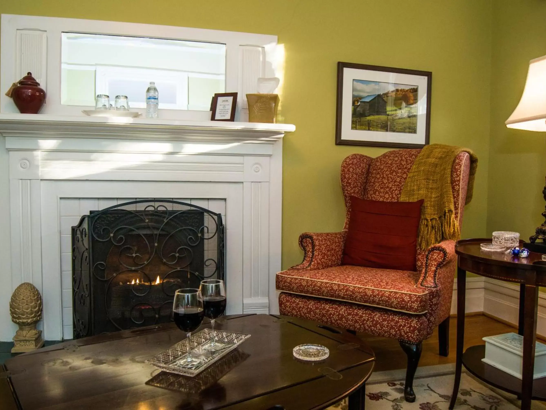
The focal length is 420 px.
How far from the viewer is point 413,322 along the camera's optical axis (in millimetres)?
1796

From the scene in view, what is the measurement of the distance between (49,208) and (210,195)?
3.04 ft

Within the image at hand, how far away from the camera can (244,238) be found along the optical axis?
2666 millimetres

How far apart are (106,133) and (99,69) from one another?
1.50ft

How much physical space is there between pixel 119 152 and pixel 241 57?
97 cm

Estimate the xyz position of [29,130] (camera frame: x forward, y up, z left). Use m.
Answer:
(2.32, 0.41, 1.34)

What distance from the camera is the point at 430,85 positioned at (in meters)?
2.99

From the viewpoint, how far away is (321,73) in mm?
2804

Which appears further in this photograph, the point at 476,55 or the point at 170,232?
the point at 476,55

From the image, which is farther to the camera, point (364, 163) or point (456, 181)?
point (364, 163)

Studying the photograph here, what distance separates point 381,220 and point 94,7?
209 cm

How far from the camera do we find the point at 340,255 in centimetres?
244

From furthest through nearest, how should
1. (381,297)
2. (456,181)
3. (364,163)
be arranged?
(364,163), (456,181), (381,297)

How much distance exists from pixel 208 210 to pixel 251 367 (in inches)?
61.4

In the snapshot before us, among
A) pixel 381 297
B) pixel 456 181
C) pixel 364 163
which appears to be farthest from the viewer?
pixel 364 163

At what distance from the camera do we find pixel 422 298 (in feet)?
5.82

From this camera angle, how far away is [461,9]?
304 centimetres

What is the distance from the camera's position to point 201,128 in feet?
7.95

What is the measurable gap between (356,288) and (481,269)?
53cm

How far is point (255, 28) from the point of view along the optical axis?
106 inches

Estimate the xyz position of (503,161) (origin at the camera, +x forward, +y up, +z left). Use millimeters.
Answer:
(3006, 312, -1649)

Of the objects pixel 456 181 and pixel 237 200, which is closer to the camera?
pixel 456 181

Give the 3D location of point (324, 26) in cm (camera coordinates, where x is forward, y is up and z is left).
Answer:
(280, 119, -35)
